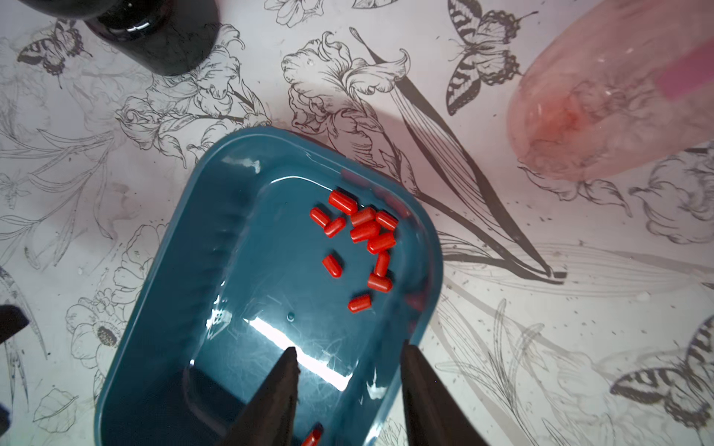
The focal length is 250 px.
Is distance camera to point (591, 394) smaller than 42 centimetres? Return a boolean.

true

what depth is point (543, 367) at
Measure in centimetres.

It's 18.7 centimetres away.

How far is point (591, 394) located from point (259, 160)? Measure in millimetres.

approx 290 millimetres

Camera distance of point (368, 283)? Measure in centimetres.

I'd estimate 19.6 centimetres.

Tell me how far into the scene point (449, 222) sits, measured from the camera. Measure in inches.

The depth is 7.8 inches.

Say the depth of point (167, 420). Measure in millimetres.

It's about 197 millimetres away.

